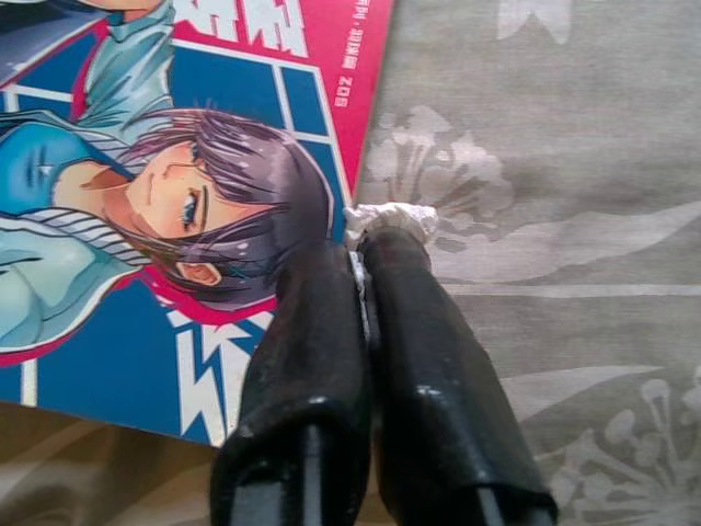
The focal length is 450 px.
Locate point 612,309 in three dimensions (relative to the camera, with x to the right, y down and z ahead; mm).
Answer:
(75, 14, 125)

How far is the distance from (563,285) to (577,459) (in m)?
0.047

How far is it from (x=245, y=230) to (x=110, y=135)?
44mm

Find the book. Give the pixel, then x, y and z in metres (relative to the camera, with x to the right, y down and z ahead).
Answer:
(165, 219), at (-0.045, -0.010, 0.110)

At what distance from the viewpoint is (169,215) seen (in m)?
0.110

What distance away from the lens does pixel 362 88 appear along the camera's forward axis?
121mm

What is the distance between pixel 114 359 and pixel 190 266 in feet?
0.088

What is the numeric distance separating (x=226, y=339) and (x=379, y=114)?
0.075 m

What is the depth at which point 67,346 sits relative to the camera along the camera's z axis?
0.102 meters

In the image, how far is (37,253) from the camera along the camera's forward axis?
10.6 centimetres

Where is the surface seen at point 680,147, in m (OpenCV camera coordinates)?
(0.100, -0.034, 0.131)

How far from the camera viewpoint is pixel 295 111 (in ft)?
0.387

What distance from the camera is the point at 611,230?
0.423 feet

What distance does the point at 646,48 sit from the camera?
0.446 ft

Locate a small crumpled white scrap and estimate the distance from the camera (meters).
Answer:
(391, 215), 0.120 meters

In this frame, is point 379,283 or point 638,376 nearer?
point 379,283

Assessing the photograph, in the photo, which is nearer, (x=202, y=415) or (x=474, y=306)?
(x=202, y=415)

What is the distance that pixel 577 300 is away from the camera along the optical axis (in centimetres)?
12.5
